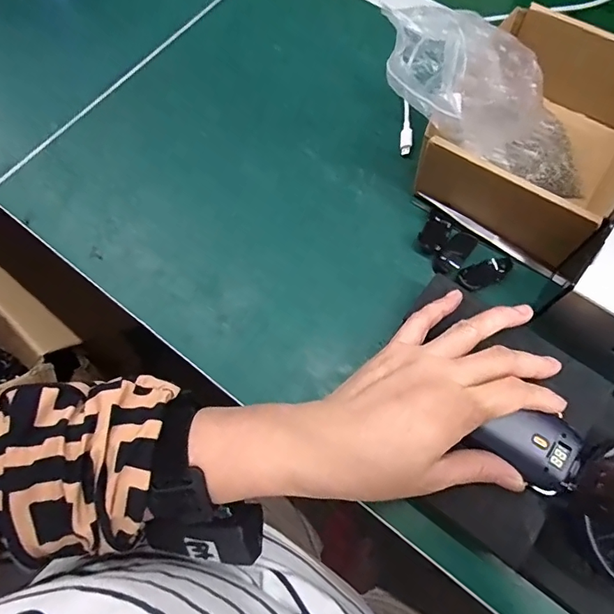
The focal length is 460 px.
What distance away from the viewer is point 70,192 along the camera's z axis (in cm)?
40.7

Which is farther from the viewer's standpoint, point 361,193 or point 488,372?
point 361,193

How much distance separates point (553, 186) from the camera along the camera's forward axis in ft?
1.239

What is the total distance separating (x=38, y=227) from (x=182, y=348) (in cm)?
19.2

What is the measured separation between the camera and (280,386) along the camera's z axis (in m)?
0.340

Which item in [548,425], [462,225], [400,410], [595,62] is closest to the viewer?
[400,410]

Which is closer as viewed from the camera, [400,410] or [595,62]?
[400,410]

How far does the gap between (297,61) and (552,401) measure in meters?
0.391

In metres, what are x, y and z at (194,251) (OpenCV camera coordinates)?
(-0.092, -0.046, 0.379)

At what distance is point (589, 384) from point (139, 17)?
758 millimetres

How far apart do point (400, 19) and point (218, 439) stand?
0.330 meters

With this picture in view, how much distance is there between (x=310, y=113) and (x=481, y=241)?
0.201 m

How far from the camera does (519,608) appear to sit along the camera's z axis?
0.981ft

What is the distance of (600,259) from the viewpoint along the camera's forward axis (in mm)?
280

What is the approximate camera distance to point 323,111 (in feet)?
1.431

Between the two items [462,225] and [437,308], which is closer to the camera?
[437,308]

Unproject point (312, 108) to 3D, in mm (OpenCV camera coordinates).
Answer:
(6, -189, 440)

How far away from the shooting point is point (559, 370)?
294 millimetres

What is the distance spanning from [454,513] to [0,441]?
26.9cm

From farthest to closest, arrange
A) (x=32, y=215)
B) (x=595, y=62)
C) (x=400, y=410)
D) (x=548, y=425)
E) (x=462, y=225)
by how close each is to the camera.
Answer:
(x=595, y=62) → (x=32, y=215) → (x=462, y=225) → (x=548, y=425) → (x=400, y=410)

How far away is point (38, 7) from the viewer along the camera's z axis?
0.628 m

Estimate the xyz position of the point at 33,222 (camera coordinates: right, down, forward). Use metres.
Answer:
(-0.247, -0.076, 0.417)

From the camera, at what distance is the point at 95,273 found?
394mm
